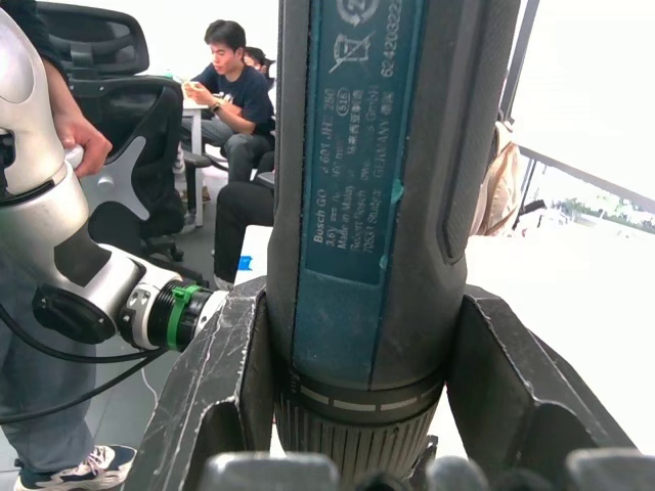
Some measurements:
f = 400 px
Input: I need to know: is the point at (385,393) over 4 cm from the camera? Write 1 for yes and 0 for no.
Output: 1
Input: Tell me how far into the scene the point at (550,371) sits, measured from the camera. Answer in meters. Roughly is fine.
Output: Its depth is about 0.06 m.
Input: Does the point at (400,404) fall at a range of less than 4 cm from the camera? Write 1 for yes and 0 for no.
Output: 0
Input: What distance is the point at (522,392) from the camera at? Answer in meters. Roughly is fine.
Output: It's roughly 0.06 m from the lens.
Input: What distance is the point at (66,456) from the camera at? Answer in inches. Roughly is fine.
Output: It's roughly 34 in from the lens.
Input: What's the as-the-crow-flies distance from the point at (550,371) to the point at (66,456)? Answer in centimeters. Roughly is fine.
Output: Around 109 cm, point to point.
